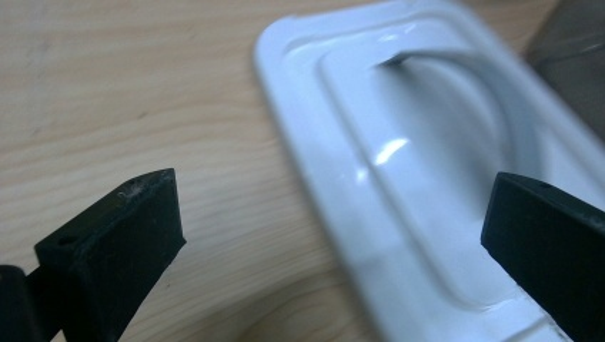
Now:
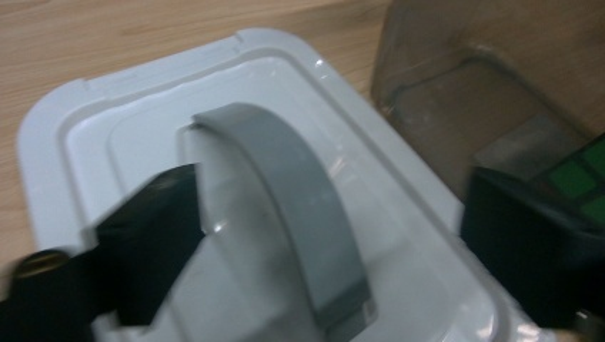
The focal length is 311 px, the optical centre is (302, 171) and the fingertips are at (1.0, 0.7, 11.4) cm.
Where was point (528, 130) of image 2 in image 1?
out of view
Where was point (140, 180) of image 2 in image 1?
[347, 99]
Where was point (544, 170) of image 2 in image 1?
out of view
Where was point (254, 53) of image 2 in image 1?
[422, 15]
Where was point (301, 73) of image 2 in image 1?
[464, 36]
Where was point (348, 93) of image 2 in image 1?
[510, 56]
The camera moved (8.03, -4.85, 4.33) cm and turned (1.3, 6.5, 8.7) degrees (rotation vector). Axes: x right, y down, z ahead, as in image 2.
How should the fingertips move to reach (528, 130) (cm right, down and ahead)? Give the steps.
In image 1: out of view, so can't triangulate
Depth ≈ 20.0 cm
Right of the camera ≈ 14.7 cm
Down from the camera ≈ -2.7 cm
From the fingertips = (right, down, depth) − fingertips = (14.7, -2.7, 20.0) − (1.0, 0.7, 11.4) = (13.7, -3.4, 8.6) cm
Between the fingers? no
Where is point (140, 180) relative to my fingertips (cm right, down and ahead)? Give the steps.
In image 1: (347, 99)
Lens distortion: small
Corrected for the turn = (347, 99) rotated by (-1.3, -6.5, -8.7) degrees = (301, 104)
Shift in x = 301 − 140 = 161 px
Pixels from centre = 301 − 302 = -1 px
Depth = (focal length × move right − pixels from centre × move ahead) ÷ shift = (311 × 8.03 − (-1) × 4.33) ÷ 161 = (2497.33 − (-4.33)) ÷ 161 = 2501.66 ÷ 161 = 15.5 cm
Right of the camera = (x − centre x) × depth ÷ focal length = (140 − 302) × 15.5 ÷ 311 = -8.1 cm
Down from the camera = (y − centre y) × depth ÷ focal length = (180 − 171) × 15.5 ÷ 311 = 0.4 cm
From the fingertips = (right, down, depth) − fingertips = (-8.1, 0.4, 15.5) − (1.0, 0.7, 11.4) = (-9.1, -0.3, 4.1) cm
Between the fingers? no
